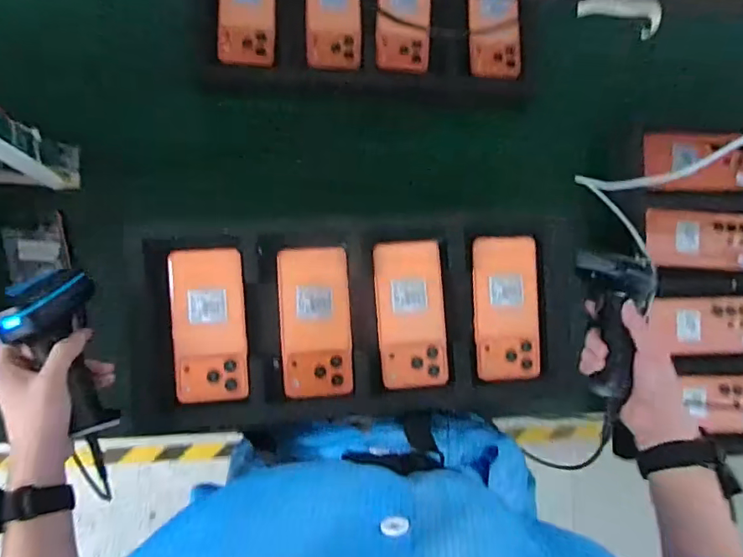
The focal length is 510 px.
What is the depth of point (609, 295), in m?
0.54
